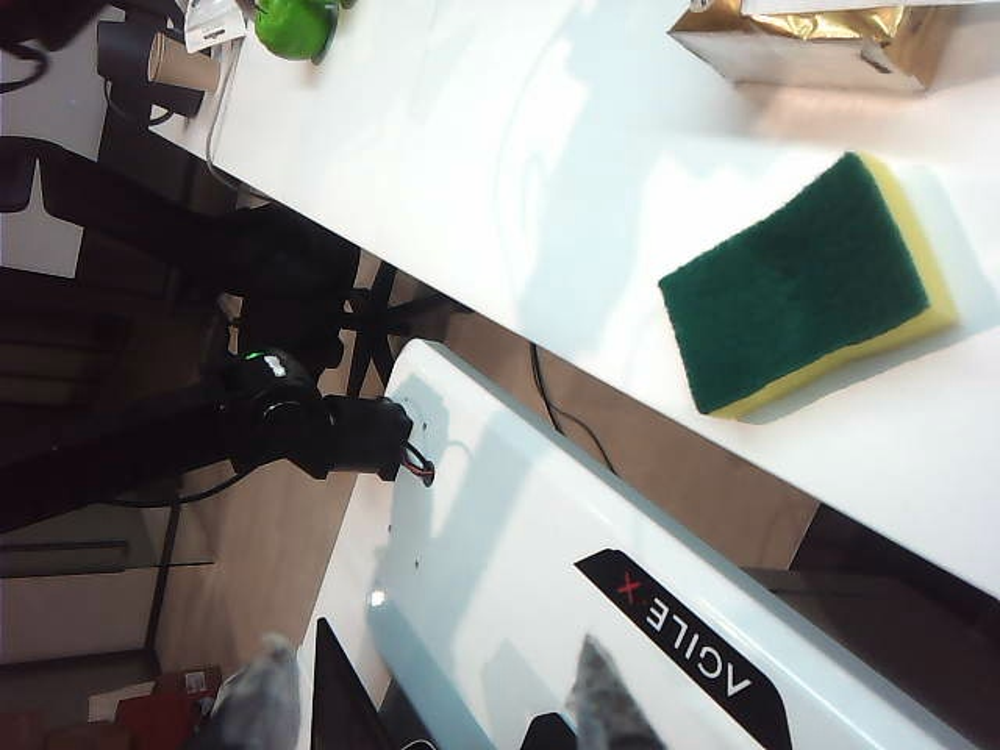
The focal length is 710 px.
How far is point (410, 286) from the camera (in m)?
2.091
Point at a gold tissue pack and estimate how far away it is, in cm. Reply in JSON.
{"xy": [877, 47], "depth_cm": 25.1}
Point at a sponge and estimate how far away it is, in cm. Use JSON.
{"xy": [832, 282], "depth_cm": 27.5}
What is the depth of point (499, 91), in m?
0.524
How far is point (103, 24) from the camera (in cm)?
124.9
